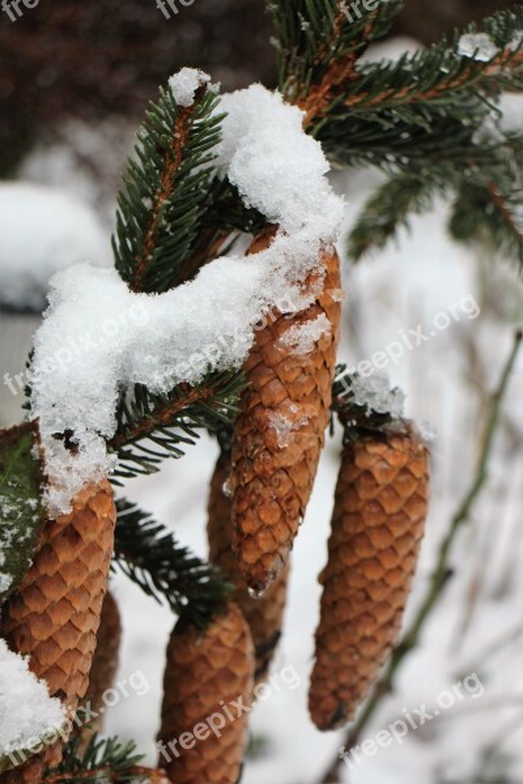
distance from camera to the conifer branch near [168, 191]? Answer: 434 mm
Depth reading at the pine cone near [281, 429]? Answer: 411 mm
Need the farther of the spot at [290, 512] and the spot at [351, 672] from the camera. Answer: the spot at [351, 672]
